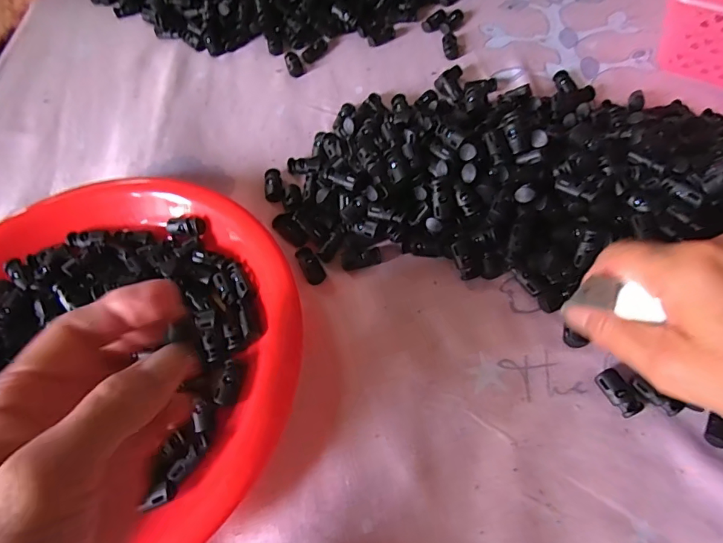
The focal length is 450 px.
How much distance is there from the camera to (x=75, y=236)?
327 mm

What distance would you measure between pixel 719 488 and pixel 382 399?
0.598 ft

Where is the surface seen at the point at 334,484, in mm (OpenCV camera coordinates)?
(-15, 117, 249)

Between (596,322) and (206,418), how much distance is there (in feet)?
0.736

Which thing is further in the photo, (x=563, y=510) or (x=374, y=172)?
(x=374, y=172)

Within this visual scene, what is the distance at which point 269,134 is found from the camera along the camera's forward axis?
1.263ft

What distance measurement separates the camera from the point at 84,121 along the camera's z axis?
1.313ft

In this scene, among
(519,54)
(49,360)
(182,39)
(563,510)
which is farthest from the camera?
(182,39)

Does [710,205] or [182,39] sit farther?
[182,39]

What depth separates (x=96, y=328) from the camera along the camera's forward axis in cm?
18.8

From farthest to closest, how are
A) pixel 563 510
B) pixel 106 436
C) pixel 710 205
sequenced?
pixel 710 205
pixel 563 510
pixel 106 436

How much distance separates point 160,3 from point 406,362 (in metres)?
0.429

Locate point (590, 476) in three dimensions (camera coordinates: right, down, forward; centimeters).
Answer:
(12.5, 11.1, 24.3)

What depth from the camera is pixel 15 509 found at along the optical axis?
0.132 m

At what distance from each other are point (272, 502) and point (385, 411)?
7.9 centimetres

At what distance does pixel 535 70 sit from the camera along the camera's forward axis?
39.8 centimetres

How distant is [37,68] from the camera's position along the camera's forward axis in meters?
0.438

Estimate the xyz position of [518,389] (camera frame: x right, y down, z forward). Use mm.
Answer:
(94, 71, 269)

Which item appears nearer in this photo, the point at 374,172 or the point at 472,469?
the point at 472,469

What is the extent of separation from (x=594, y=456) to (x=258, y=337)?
206mm

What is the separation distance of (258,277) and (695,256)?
237mm

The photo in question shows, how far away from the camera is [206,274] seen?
0.305 m

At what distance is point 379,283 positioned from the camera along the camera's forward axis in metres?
0.308
